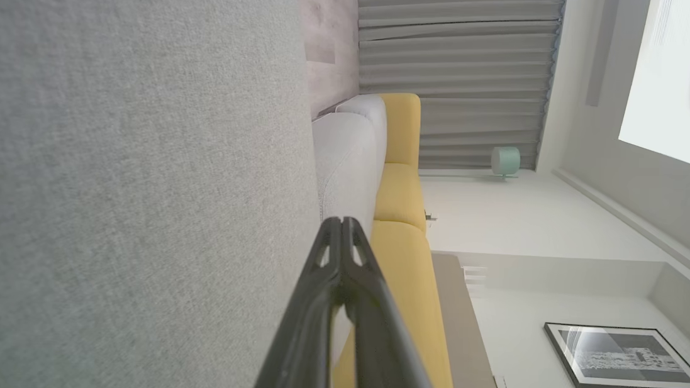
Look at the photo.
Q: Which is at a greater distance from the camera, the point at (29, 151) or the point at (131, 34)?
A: The point at (131, 34).
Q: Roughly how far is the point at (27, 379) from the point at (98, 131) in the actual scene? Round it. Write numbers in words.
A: Four inches.
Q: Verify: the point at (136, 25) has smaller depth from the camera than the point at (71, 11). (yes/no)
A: No.
